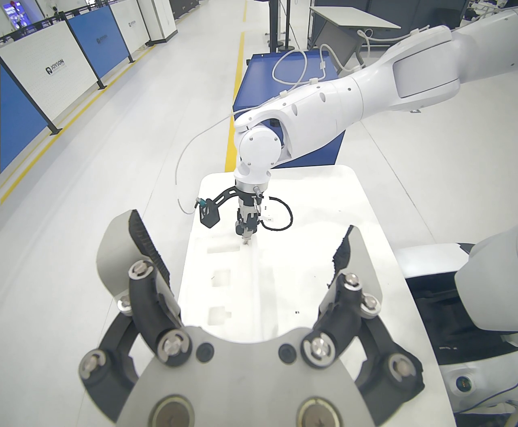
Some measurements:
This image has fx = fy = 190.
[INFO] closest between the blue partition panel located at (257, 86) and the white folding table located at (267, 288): white folding table
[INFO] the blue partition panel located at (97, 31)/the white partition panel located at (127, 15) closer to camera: blue partition panel
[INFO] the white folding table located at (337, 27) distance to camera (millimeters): 2091
